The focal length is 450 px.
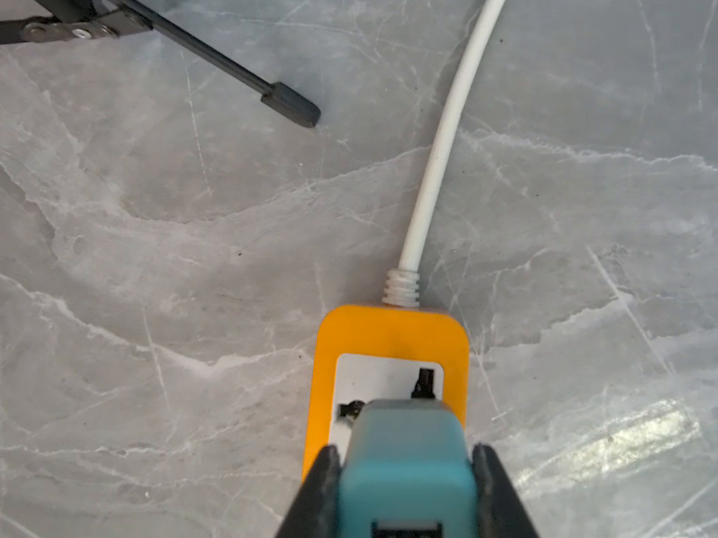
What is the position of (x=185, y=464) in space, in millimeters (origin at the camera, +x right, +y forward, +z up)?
(-63, 187, -67)

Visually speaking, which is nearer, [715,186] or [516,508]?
[516,508]

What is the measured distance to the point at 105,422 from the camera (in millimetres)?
193

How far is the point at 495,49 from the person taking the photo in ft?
0.575

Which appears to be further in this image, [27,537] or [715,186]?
[27,537]

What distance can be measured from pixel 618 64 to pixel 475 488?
0.164m

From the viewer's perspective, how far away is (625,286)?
6.43 inches

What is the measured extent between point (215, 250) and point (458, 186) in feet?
0.328

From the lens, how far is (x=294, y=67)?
0.188 m

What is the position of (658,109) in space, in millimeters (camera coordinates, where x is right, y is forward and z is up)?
(120, 163, 60)

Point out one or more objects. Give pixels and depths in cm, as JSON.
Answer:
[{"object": "orange power strip", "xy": [384, 328], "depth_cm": 14.7}, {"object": "teal adapter", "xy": [405, 518], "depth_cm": 8.3}]

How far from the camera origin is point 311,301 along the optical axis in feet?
0.599

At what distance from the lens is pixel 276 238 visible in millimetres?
186

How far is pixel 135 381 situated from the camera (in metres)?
0.192

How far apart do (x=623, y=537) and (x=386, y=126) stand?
0.165 m

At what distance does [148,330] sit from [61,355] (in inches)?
1.41

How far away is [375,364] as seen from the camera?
146mm

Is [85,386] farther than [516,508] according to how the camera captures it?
Yes
